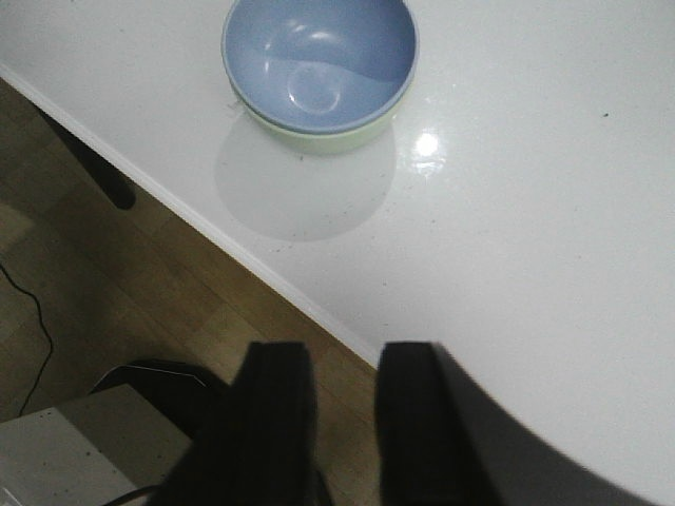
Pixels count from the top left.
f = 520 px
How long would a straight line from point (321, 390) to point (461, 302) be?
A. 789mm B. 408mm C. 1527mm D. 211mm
A.
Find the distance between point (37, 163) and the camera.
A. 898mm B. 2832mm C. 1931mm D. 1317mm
D.
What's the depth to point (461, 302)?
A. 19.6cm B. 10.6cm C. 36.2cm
C.
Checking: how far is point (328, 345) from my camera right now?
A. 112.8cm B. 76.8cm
A.
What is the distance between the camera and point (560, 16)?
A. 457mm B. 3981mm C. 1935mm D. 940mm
A.
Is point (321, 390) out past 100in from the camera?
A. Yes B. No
B.
